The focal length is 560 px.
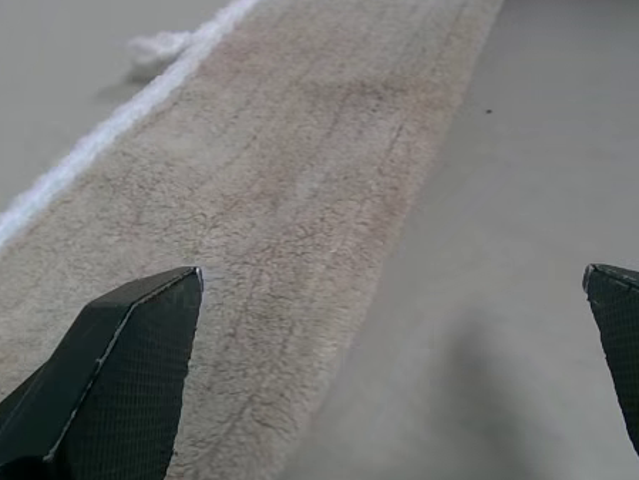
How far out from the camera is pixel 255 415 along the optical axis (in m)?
0.11

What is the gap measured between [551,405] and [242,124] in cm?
11.4

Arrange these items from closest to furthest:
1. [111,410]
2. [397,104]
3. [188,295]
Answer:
[111,410] → [188,295] → [397,104]

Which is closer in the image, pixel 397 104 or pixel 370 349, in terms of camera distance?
pixel 370 349

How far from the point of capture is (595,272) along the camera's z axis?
10.1cm

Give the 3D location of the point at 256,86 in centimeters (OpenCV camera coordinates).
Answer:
(-2.0, -5.0, 18.5)

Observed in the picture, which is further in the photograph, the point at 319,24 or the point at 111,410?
the point at 319,24

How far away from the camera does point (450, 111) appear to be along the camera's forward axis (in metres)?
0.18

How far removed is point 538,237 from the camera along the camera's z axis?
0.15m

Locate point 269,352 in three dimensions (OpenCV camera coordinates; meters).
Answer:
(-0.011, 0.024, 0.121)

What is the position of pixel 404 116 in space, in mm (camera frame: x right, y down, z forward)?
(27, -39, 175)

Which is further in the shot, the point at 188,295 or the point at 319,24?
the point at 319,24

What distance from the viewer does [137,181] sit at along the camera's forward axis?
15.2 centimetres

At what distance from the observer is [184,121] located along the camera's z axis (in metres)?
0.17

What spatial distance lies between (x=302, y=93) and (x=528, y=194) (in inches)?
3.04

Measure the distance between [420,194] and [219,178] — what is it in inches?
2.17

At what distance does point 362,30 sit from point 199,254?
118 millimetres

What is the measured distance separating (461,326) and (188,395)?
6.4 cm

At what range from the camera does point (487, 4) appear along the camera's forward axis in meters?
0.22

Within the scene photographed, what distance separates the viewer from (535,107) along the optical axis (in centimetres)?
18.4

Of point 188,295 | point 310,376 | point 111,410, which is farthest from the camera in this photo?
point 310,376

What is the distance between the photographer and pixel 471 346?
0.426ft
